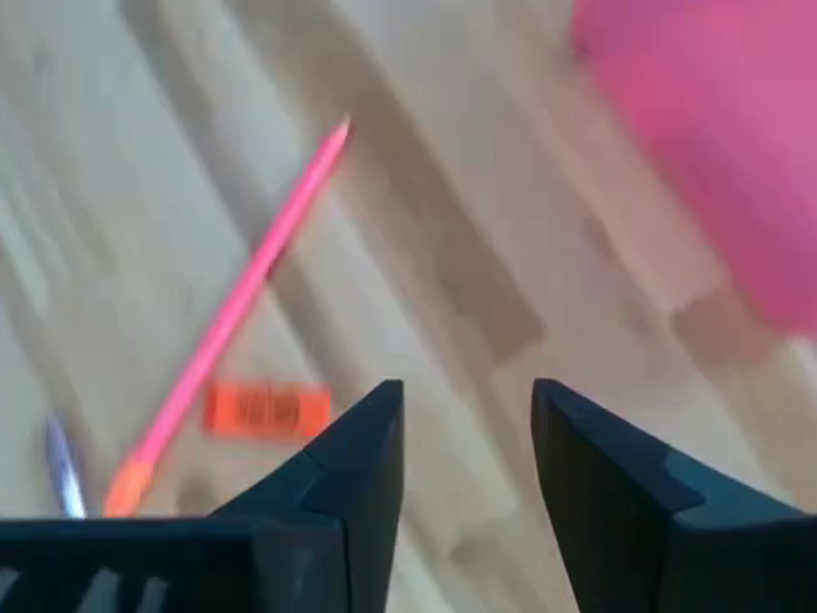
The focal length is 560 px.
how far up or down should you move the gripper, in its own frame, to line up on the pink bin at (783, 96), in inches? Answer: Go 2.3 inches up.
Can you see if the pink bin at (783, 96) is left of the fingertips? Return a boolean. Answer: false
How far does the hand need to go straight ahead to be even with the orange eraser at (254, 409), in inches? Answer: 3.6 inches from the fingertips.
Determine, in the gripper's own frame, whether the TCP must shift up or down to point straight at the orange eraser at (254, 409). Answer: You'd move down.
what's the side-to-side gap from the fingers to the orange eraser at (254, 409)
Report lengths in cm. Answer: Roughly 7.6 centimetres left.
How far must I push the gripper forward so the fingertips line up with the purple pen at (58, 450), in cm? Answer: Estimated 8.7 centimetres.
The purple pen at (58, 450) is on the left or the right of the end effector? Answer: Pretty sure it's left.
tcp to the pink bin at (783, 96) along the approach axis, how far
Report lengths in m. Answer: Around 0.164 metres forward.
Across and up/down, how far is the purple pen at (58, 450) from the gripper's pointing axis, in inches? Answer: It's 6.1 inches left and 2.9 inches down.
